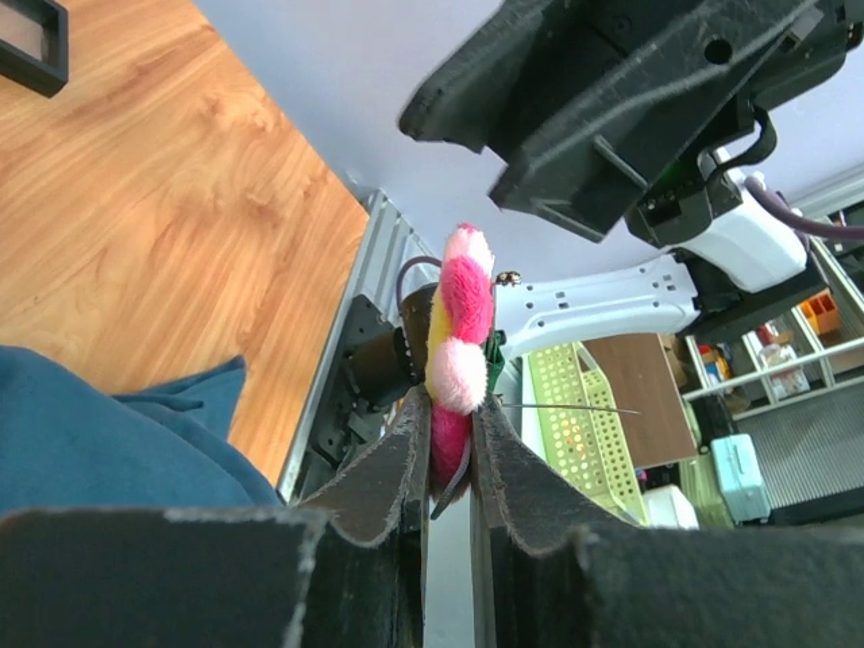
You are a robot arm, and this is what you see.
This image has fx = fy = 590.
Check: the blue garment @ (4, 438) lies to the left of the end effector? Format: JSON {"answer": true}
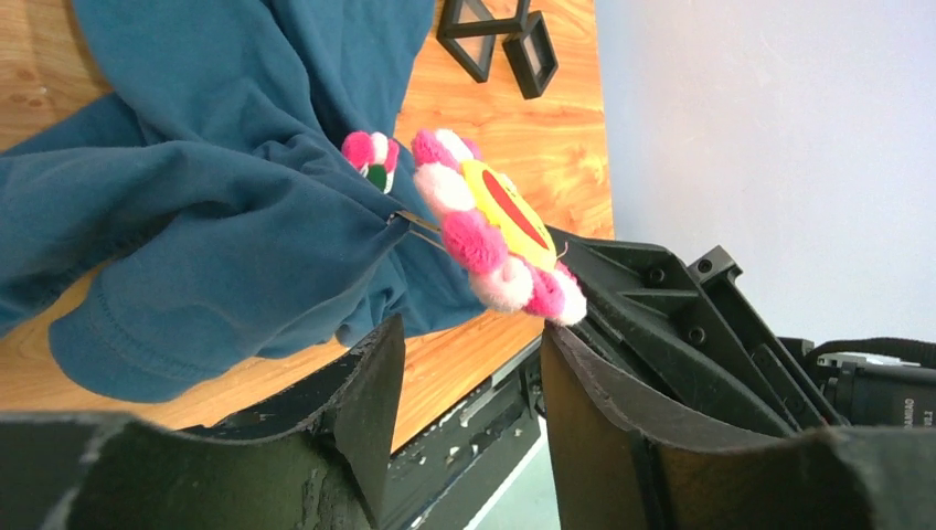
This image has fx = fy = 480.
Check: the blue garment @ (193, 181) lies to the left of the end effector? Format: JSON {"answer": true}
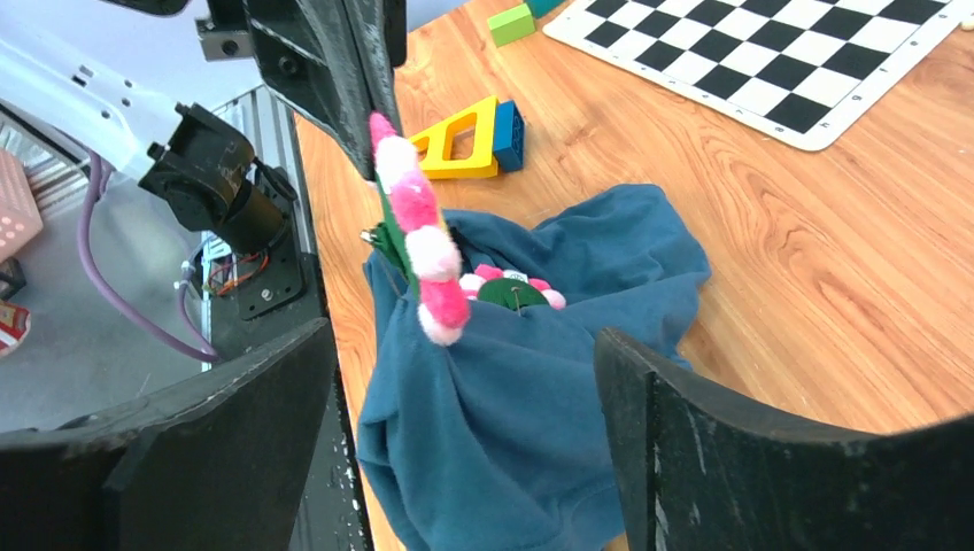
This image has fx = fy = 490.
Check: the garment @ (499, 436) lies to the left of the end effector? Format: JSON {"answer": false}
